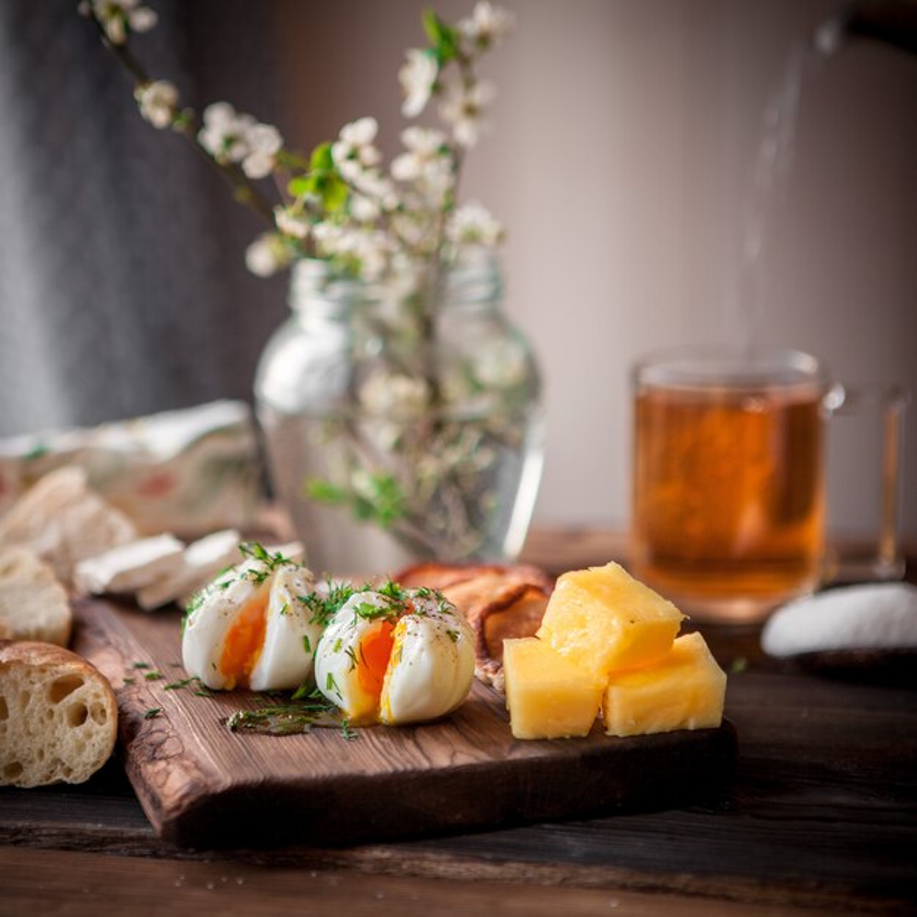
straight-line distance the halved poached egg at <396, 656> to the glass cup of tea at <744, 478> = 22.2 centimetres
the clear glass jar camera range = 83.9 centimetres
farthest of the yellow cheese chunk at <608, 620> and the glass cup of tea = The glass cup of tea
the halved poached egg at <396, 656> camera depth = 65.7 centimetres
depth of the spot at pixel <107, 709> = 66.5 centimetres
camera depth of the spot at pixel <199, 394> = 114.5 centimetres
